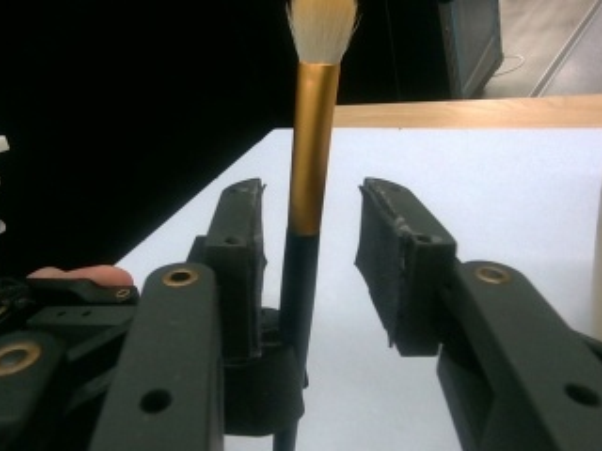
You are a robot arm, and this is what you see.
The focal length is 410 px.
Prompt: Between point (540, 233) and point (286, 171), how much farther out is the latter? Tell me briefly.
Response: Something like 192 mm.

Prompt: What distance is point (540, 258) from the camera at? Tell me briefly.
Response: Depth: 270 mm.

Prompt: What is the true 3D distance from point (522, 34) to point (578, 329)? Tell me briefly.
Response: 2641 mm

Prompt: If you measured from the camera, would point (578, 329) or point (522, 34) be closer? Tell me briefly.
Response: The nearer one is point (578, 329).

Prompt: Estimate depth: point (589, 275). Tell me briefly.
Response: About 249 mm.

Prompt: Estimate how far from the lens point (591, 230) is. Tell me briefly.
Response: It's roughly 273 mm from the lens.

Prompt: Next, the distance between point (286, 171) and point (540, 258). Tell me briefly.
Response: Somewhere around 281 mm.

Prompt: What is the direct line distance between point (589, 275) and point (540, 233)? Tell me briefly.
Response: Around 44 mm, point to point.

